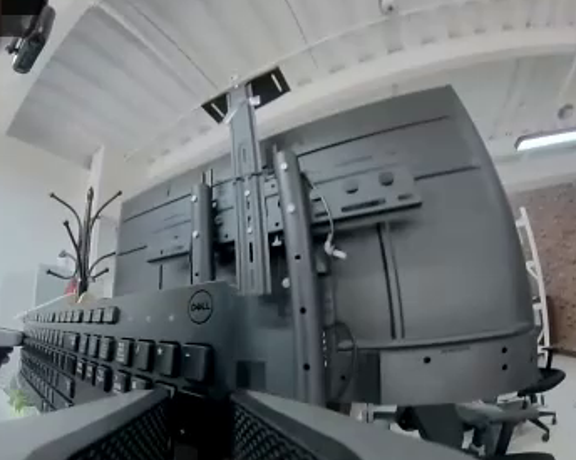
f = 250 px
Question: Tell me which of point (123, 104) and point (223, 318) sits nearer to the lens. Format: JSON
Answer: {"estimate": "point (223, 318)"}

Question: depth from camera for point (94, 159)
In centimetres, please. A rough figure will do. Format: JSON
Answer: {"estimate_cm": 199}

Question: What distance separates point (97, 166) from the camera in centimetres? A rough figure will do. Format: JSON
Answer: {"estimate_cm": 192}

